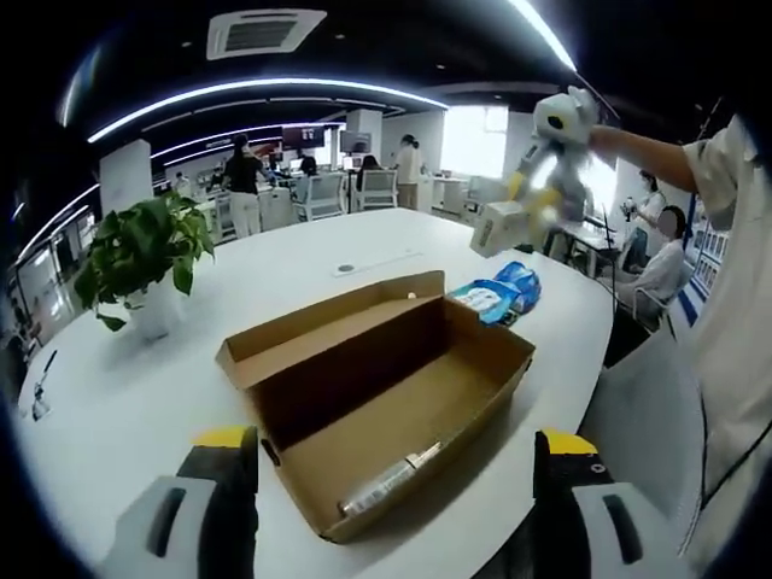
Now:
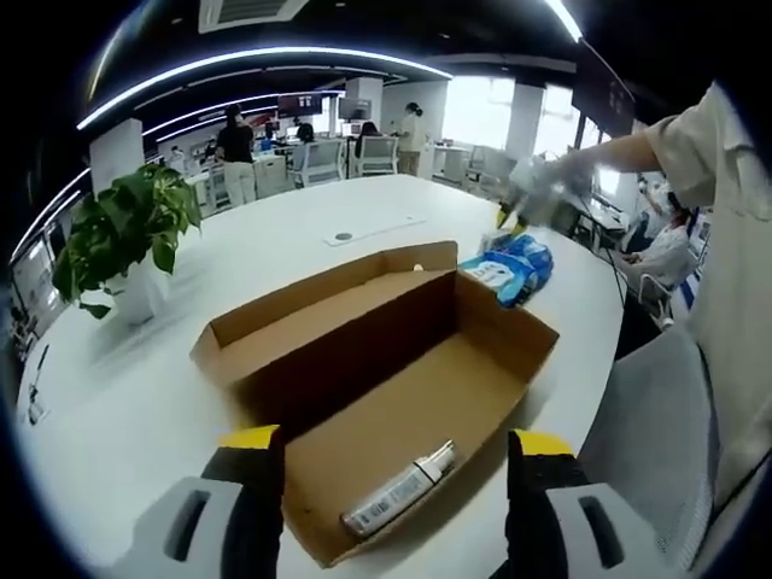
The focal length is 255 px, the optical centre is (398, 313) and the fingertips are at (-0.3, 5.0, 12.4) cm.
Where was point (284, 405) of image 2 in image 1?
[289, 412]
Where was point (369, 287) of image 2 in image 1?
[367, 312]
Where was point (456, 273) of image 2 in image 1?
[443, 298]
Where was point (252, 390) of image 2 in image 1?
[262, 398]
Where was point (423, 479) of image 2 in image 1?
[414, 473]
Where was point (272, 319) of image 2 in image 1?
[281, 339]
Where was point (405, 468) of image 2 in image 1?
[396, 463]
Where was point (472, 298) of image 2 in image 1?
[459, 320]
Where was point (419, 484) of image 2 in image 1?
[409, 477]
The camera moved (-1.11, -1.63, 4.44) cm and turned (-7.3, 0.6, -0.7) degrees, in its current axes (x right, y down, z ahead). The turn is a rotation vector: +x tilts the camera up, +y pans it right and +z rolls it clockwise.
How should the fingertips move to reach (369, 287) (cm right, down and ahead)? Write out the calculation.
In image 1: (367, 312)
Lens distortion: small
Corrected for the turn = (367, 312) rotated by (7.3, -0.6, 0.7) degrees = (364, 279)
Parallax in y = 279 − 287 = -8 px, too small to triangulate
Depth by eye ≈ 35.4 cm
Right of the camera = (x − centre x) × depth ÷ focal length = (369 − 398) × 35.4 ÷ 255 = -4.0 cm
Down from the camera = (y − centre y) × depth ÷ focal length = (287 − 313) × 35.4 ÷ 255 = -3.6 cm
From the fingertips = (right, down, depth) − fingertips = (-4.0, -3.6, 35.4) − (-0.3, 5.0, 12.4) = (-3.7, -8.6, 23.0) cm
Between the fingers? no
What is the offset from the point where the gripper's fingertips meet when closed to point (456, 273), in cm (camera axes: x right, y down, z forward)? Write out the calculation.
In image 1: (443, 298)
Lens distortion: small
Corrected for the turn = (443, 298) rotated by (7.3, -0.6, 0.7) degrees = (441, 266)
Parallax in x = 441 − 456 = -15 px
Pixels from centre = 441 − 398 = 43 px
Depth = (focal length × move right − pixels from centre × move ahead) ÷ parallax = (255 × (-1.11) − 43 × 4.44) ÷ (-15) = (-283.05 − 190.92) ÷ (-15) = -473.97 ÷ (-15) = 31.6 cm
Right of the camera ≈ 7.5 cm
Down from the camera ≈ -5.2 cm
From the fingertips = (right, down, depth) − fingertips = (7.5, -5.2, 31.6) − (-0.3, 5.0, 12.4) = (7.8, -10.2, 19.2) cm
Between the fingers? no
